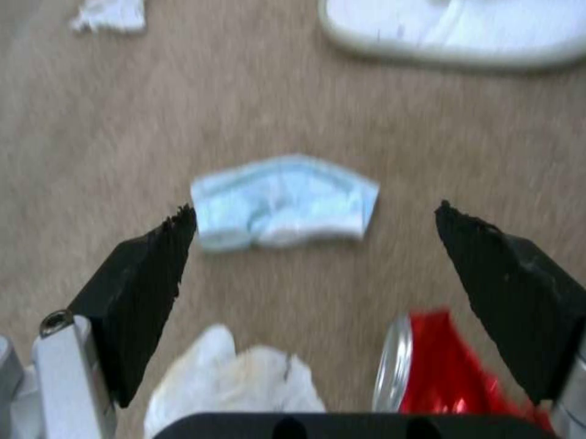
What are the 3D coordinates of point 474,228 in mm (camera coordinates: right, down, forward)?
(62, 2, 101)

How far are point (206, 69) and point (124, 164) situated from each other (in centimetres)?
12.0

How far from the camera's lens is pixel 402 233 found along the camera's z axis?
228mm

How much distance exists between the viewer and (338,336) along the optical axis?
20.7cm

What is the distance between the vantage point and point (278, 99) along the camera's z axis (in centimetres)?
30.3

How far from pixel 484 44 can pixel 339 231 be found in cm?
18.5

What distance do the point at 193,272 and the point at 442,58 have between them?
0.883 ft

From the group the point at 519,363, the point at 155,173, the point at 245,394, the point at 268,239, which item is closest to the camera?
the point at 519,363

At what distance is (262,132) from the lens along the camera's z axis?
290mm

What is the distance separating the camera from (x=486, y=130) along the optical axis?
249mm

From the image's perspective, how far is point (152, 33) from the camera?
38.3 cm

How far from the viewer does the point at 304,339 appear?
0.688 feet

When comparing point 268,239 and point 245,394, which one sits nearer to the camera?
point 245,394

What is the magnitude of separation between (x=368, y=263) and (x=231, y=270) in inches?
4.29

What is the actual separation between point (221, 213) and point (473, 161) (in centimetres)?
21.0

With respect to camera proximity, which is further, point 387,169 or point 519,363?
point 387,169

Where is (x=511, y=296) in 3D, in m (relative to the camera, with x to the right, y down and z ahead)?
(0.063, 0.016, 0.085)

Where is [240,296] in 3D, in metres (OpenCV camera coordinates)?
(-0.042, 0.045, 0.231)

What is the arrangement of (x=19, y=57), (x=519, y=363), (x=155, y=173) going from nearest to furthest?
(x=519, y=363) < (x=155, y=173) < (x=19, y=57)

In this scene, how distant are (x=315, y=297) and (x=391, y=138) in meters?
0.13

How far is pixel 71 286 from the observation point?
0.26 metres

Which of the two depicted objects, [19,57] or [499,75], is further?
[19,57]

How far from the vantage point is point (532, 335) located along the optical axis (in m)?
0.08
